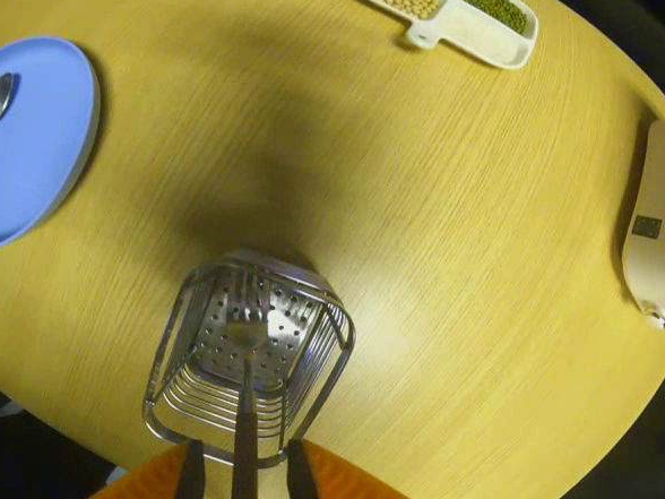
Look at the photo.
**Question:** blue plate visible? Answer in JSON.
**Answer:** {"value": true}

**Question:** Where in the image do you see a desk, and how far from the camera (in centimeters)? Answer in JSON.
**Answer:** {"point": [420, 223], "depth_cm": 25.0}

